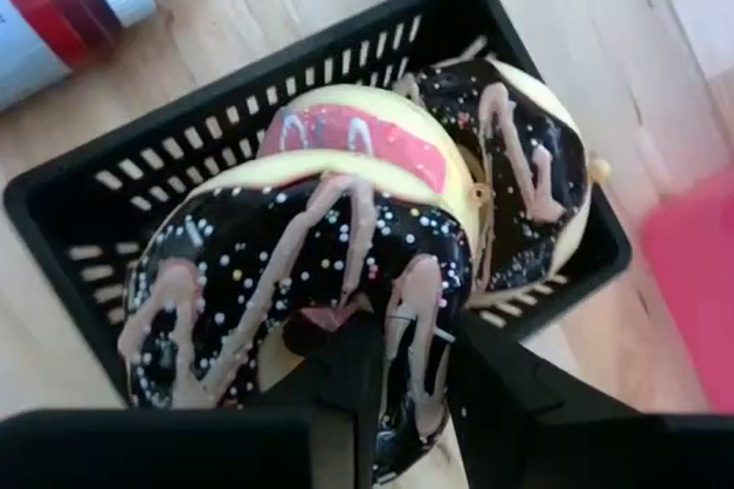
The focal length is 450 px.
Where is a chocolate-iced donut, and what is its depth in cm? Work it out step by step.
Pixel: (499, 111)
Opposite edges: (468, 59), (546, 276)
Size in pixels = √((546 - 468)² + (276 - 59)²) = 231 px
True size ≈ 7.1 cm
Distance from the camera = focal length × true size / size in pixels = 450 × 7.1 / 231 = 13.8 cm
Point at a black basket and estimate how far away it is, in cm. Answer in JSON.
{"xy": [88, 203], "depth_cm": 13.0}
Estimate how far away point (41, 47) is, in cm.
14.5
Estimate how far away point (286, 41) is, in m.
0.19
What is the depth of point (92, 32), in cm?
15.2
